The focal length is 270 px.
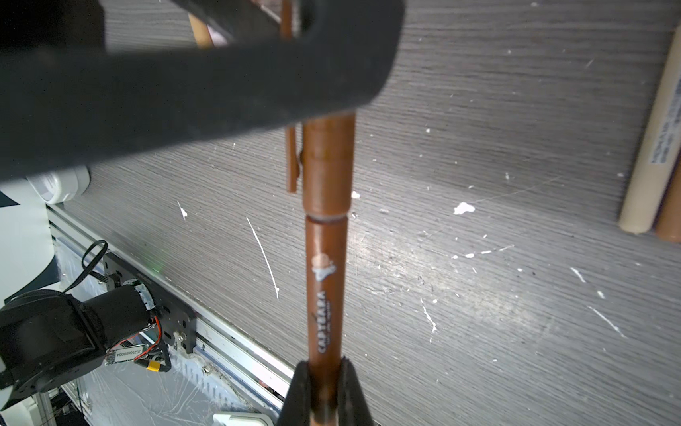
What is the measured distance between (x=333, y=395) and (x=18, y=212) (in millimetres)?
669

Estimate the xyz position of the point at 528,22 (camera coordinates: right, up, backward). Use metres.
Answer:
(0.091, 0.087, -0.140)

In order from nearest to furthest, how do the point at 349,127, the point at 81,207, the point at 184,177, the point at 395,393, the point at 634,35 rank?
the point at 349,127 → the point at 634,35 → the point at 395,393 → the point at 184,177 → the point at 81,207

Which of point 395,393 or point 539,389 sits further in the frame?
point 395,393

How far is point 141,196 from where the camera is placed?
32.2 cm

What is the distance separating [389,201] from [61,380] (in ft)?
1.20

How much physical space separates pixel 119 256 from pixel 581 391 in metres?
0.53

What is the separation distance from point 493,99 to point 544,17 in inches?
1.45

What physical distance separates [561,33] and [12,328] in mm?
460

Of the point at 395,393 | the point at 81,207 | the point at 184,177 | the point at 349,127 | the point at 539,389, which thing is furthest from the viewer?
the point at 81,207

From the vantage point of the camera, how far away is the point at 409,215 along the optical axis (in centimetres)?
18.4

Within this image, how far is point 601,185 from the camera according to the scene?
140mm

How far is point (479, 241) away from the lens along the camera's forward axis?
168 millimetres

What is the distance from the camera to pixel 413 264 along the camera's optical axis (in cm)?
19.0

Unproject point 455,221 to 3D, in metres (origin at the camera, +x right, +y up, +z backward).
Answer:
(0.072, -0.006, -0.172)

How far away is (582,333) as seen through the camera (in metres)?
0.15

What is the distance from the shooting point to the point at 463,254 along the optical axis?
174 millimetres

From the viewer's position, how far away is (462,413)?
19.6cm

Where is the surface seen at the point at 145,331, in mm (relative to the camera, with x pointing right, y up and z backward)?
(-279, -159, -359)

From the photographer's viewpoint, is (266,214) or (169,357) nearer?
(266,214)

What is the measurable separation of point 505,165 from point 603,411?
143mm

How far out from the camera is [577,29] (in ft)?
0.44
